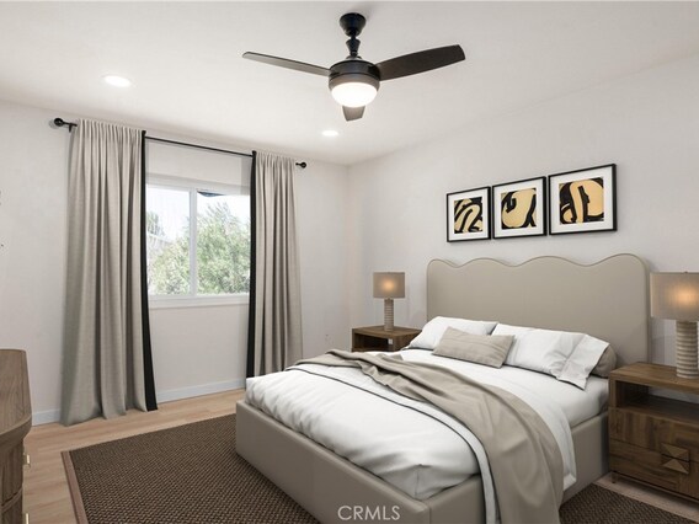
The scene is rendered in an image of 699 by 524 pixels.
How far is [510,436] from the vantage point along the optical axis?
1.94m

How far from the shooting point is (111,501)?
2.41m

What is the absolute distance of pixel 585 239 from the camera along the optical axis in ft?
10.9

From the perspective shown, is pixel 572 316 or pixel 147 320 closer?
pixel 572 316

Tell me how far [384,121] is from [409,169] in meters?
0.90

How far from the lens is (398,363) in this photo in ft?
9.32

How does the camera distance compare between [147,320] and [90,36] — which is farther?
[147,320]

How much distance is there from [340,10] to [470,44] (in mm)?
845

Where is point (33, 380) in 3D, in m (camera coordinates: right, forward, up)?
(-2.54, 3.63, -0.95)

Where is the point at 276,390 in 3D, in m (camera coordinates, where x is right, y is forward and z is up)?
(-0.44, 2.68, -0.77)

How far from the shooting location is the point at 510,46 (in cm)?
265

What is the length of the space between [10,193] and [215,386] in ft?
8.00

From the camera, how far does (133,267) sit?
3969 millimetres

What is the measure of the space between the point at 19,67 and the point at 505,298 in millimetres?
3860

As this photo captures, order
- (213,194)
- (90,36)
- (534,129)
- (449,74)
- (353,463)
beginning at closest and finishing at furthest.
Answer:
(353,463)
(90,36)
(449,74)
(534,129)
(213,194)

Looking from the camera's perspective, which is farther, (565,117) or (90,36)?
(565,117)

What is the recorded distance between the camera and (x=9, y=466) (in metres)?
1.43

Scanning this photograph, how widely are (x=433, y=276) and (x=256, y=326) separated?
188 centimetres

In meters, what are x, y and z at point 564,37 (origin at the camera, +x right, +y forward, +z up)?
(1.23, 2.55, 1.29)

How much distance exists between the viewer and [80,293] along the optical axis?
12.1 ft

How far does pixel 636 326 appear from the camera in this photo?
2924 mm

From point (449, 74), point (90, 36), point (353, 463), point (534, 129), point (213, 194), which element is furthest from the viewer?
point (213, 194)

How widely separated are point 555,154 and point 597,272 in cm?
99
